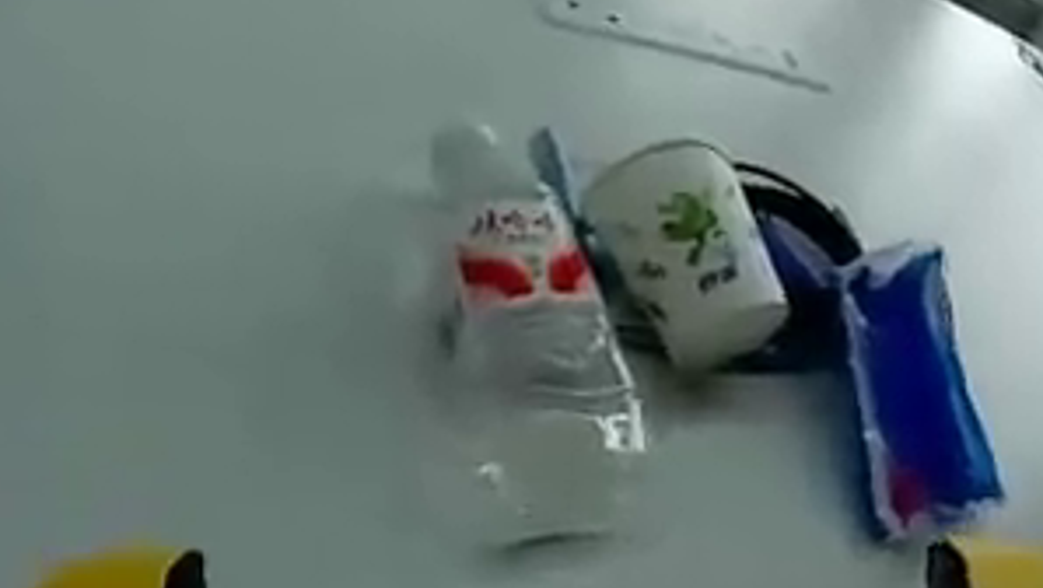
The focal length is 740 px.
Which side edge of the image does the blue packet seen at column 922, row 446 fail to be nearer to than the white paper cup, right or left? Left
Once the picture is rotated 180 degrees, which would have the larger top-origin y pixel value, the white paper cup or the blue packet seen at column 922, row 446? The white paper cup
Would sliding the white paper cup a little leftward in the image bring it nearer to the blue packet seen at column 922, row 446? No
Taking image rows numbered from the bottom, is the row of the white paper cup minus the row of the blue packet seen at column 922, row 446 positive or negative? Positive
